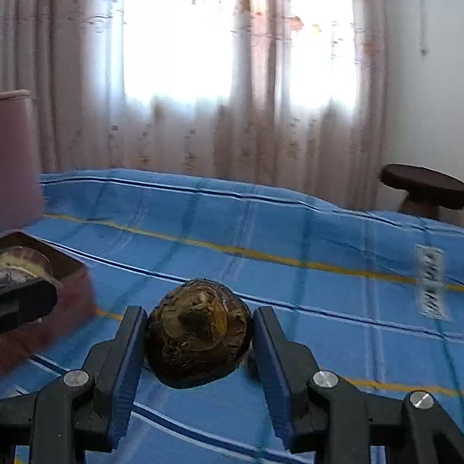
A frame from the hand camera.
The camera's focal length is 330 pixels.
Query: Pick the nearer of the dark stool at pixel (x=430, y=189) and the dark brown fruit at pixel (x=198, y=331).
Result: dark brown fruit
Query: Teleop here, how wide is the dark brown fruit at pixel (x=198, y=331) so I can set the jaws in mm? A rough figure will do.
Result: 40
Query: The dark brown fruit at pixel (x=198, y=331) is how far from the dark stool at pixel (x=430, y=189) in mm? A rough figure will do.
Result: 1998
